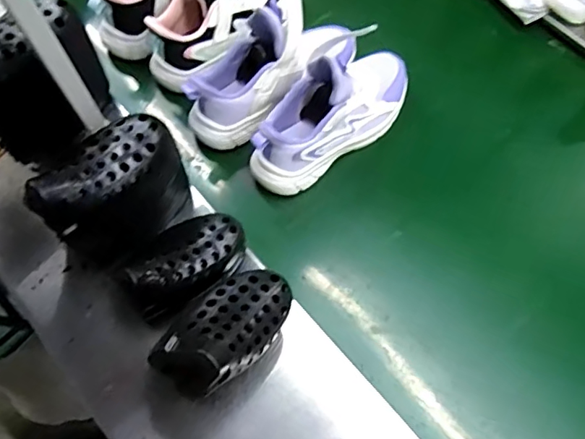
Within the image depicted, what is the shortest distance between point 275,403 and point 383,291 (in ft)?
0.601

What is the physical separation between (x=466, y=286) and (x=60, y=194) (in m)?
0.449

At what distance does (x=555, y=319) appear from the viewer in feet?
1.917

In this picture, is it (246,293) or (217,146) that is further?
(217,146)

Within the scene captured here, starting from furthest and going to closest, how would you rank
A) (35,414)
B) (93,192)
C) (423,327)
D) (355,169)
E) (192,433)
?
(35,414) → (355,169) → (423,327) → (192,433) → (93,192)

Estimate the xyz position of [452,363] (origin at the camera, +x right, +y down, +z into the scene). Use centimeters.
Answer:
(18.4, 16.5, 58.2)

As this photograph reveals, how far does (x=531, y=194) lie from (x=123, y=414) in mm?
542

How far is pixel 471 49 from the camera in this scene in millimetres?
829

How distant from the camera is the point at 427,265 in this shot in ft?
2.042

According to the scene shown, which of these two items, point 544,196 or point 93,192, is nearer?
point 93,192

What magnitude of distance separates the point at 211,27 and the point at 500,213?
0.441 metres

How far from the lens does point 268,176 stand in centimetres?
64.2

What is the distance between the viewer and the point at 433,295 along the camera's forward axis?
60.8 centimetres

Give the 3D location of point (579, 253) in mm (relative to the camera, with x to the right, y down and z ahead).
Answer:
(347, 41, 606)

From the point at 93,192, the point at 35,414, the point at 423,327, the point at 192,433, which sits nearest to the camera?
the point at 93,192

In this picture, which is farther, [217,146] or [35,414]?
[35,414]

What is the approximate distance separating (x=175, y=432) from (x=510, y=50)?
71.9 cm

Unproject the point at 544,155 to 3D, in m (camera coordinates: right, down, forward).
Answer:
(0.333, -0.085, 0.664)

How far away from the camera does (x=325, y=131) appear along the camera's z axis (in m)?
0.611

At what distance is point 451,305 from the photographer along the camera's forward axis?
1.975 ft

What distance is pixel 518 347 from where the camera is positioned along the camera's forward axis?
22.72 inches

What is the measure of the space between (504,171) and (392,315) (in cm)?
23.9

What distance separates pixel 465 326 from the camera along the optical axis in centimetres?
59.2
